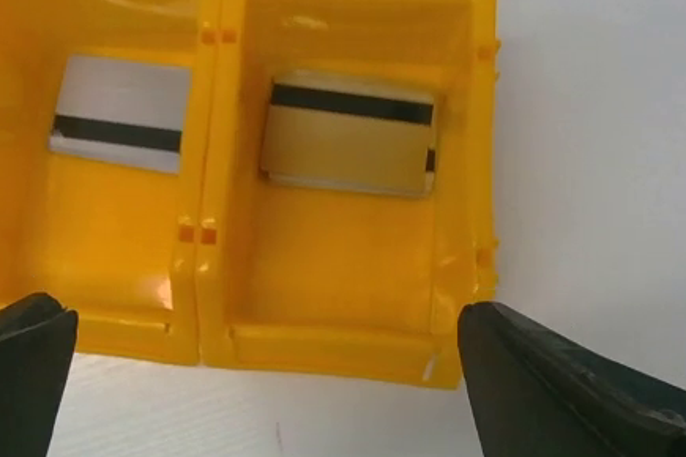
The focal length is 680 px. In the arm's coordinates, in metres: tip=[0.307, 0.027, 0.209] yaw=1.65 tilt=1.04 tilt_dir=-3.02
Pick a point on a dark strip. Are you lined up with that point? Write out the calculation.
Dark strip: pixel (292, 96)
Spot straight below the gripper: (293, 322)
Offset right in the picture ≈ -0.002 m
Offset up in the picture ≈ 0.119 m
Picture right, in the arm's axes = (cos(yaw), sin(yaw)) = (cos(1.65), sin(1.65)) = (-0.079, 0.997)
Picture up, in the arm's axes = (-sin(yaw), cos(yaw)) = (-0.997, -0.079)
Move = offset right * picture right + offset up * picture up = -0.002 * (-0.079, 0.997) + 0.119 * (-0.997, -0.079) = (-0.118, -0.011) m
New position = tip + move = (0.307, 0.027) + (-0.118, -0.011) = (0.189, 0.016) m
Length of the move = sqrt((-0.118)^2 + (-0.011)^2) = 0.119 m
Lined up (within 0.02 m)? 0.119 >= 0.02, so no
